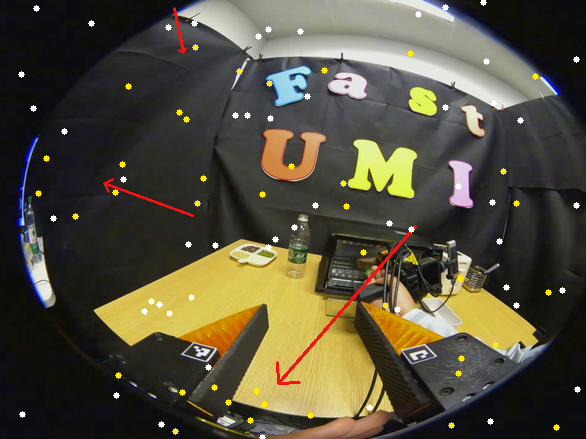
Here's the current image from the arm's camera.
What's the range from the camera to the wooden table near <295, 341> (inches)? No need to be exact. Approx. 11in
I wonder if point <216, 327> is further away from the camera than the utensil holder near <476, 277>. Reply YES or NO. NO
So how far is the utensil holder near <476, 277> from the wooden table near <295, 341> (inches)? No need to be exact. Approx. 27in
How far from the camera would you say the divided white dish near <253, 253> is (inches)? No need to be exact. Approx. 26in
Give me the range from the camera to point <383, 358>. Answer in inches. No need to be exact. Approx. 3in
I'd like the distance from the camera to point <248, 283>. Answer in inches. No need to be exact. Approx. 19in
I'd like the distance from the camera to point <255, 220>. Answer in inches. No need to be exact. Approx. 36in
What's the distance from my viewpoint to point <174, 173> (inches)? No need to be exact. Approx. 27in
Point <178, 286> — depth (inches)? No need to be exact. Approx. 16in
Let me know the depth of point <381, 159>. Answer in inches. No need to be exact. Approx. 33in
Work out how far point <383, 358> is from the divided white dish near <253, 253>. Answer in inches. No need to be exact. Approx. 25in
